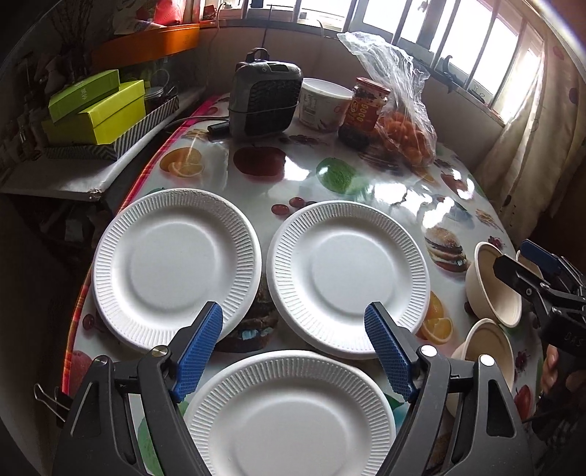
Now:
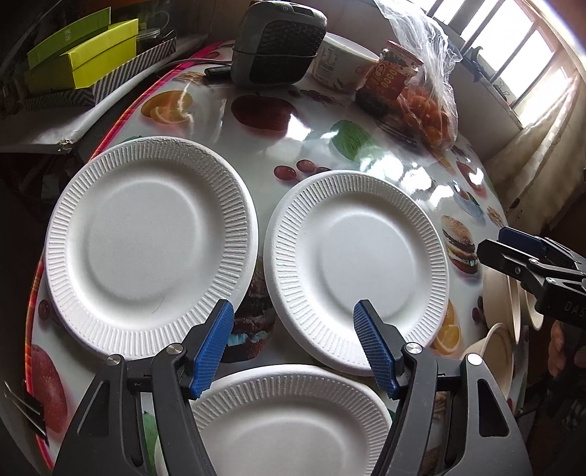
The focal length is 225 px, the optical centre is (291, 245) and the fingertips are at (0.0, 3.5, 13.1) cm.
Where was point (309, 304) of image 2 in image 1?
[304, 305]
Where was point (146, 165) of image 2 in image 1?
[171, 210]
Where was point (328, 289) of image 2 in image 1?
[319, 293]
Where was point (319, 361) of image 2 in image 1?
[315, 347]
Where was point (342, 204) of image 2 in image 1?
[327, 228]
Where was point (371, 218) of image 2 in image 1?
[353, 236]
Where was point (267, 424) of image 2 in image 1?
[274, 403]
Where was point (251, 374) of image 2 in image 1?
[259, 358]
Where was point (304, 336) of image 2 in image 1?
[304, 330]
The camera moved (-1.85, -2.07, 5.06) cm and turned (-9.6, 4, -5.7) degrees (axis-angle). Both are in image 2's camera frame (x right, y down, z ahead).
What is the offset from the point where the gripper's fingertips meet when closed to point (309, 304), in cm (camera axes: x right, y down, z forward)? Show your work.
Same point in image 1: (304, 305)
Lens distortion: small
Without the rotation = (304, 305) rotated by (9.6, -4, 5.7) degrees = (284, 266)
Disparity in y = 266 - 304 = -38 px
Pixels from centre = 266 - 245 = 21 px
Depth = (focal length × move down - pixels from centre × move ahead) / disparity = (225 × (-2.07) - 21 × 5.06) / (-38) = (-465.75 - 106.26) / (-38) = -572.01 / (-38) = 15.1 cm
Right of the camera = (x - centre x) × depth / focal length = (309 - 291) × 15.1 / 225 = 1.2 cm
Down from the camera = (y - centre y) × depth / focal length = (304 - 245) × 15.1 / 225 = 4.0 cm
Offset = (right, down, depth) - fingertips = (1.2, 4.0, 15.1) - (0.0, 3.5, 13.1) = (1.2, 0.5, 2.0) cm
Between the fingers? no
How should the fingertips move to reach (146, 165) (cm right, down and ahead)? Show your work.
Same point in image 1: (171, 210)
Lens distortion: too large to triangulate
Depth by eye ≈ 14.9 cm
Right of the camera ≈ -11.9 cm
Down from the camera ≈ -6.6 cm
Offset = (right, down, depth) - fingertips = (-11.9, -6.6, 14.9) - (0.0, 3.5, 13.1) = (-11.9, -10.1, 1.8) cm
Between the fingers? no
